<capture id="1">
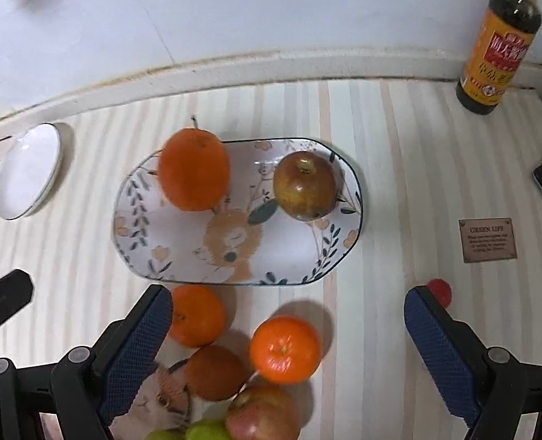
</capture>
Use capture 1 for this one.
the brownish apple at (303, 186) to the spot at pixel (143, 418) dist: 31.1 centimetres
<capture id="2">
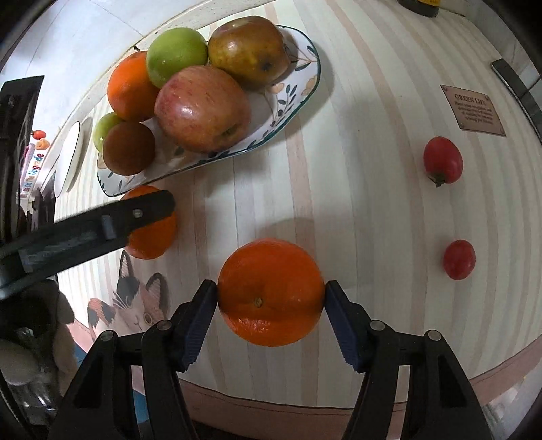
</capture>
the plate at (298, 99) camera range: 12.3 centimetres
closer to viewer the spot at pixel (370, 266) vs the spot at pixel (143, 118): The spot at pixel (370, 266)
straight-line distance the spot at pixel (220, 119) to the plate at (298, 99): 5.8 centimetres
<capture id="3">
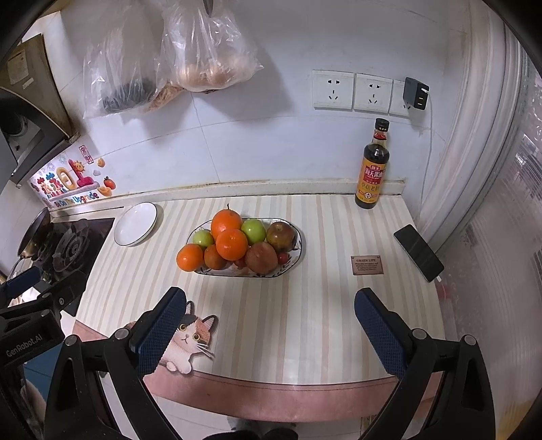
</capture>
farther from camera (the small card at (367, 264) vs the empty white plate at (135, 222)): The empty white plate
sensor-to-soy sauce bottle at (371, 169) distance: 43.2 centimetres
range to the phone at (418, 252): 41.9 centimetres
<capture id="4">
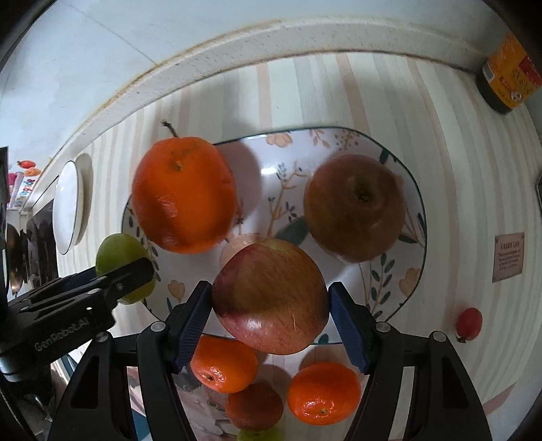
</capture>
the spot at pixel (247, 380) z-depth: 14.5 centimetres
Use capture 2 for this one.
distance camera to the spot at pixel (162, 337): 6.2 centimetres
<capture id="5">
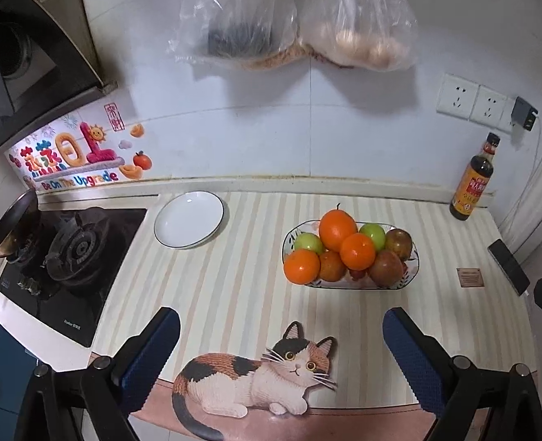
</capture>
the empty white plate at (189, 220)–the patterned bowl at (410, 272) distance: 50.8 centimetres
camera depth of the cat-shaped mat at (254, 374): 35.5 centimetres
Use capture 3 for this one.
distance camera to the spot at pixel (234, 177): 57.7 centimetres
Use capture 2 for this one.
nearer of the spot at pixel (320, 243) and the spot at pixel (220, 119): The spot at pixel (220, 119)
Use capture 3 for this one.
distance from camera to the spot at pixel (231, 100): 39.0 centimetres
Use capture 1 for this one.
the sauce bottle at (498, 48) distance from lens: 23.9 centimetres
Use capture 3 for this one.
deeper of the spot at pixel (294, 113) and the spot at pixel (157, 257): The spot at pixel (157, 257)
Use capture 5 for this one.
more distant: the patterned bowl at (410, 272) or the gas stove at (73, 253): The gas stove
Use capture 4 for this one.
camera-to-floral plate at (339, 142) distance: 13.7 centimetres
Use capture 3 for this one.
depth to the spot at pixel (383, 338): 7.4 centimetres
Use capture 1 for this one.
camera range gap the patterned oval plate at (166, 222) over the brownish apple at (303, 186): 7.2 centimetres
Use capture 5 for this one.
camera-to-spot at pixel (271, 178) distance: 60.8 centimetres
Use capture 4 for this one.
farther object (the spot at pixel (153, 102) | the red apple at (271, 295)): The spot at pixel (153, 102)
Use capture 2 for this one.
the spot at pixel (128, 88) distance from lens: 12.4 centimetres
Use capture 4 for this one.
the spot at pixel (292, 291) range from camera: 9.2 centimetres
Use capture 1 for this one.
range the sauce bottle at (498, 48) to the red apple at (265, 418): 42.6 centimetres
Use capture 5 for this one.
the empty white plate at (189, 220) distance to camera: 59.0 centimetres
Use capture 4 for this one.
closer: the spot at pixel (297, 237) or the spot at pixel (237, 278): The spot at pixel (237, 278)
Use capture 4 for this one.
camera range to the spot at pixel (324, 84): 15.9 centimetres
